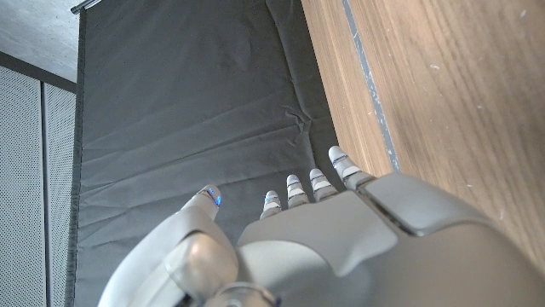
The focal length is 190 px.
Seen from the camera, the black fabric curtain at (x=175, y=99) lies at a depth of 60.9 centimetres.
